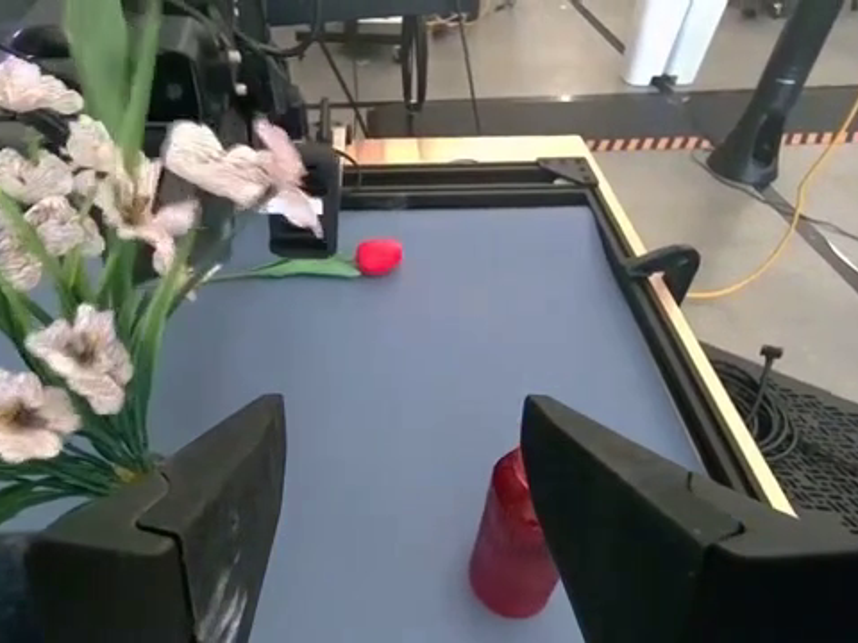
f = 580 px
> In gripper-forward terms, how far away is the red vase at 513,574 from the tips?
156 mm.
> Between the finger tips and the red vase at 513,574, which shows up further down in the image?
The red vase at 513,574.
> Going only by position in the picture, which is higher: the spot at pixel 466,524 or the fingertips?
The fingertips.
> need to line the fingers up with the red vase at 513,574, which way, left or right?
Right.
